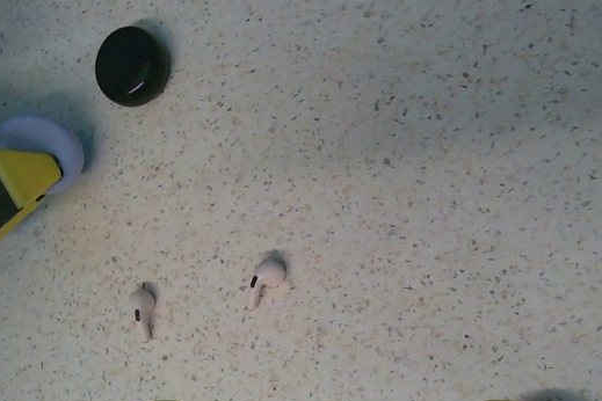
Input: Measured from the camera's view, what's the offset of the black case at (132, 65) from the lilac case at (40, 144) in left/right, up/down and forward/back? (Unit: centimeters)
Output: 6.2 centimetres right, 4.7 centimetres up and 0.7 centimetres back
Input: Does the black case at (132, 65) measure over 3.3 centimetres across? Reply YES or NO.
Output: YES
